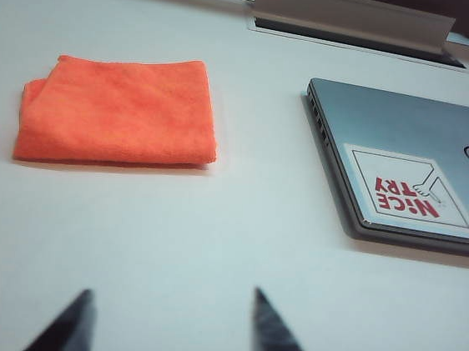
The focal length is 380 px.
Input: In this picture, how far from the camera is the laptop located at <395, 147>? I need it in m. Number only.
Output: 0.365
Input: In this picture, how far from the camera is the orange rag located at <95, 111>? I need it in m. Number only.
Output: 0.330
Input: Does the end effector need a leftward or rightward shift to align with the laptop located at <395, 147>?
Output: right
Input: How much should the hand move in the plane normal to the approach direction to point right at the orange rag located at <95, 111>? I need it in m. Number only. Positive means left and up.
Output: [0.092, -0.050]
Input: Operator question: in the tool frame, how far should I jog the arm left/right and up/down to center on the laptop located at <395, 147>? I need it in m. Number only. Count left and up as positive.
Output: [-0.186, -0.093]
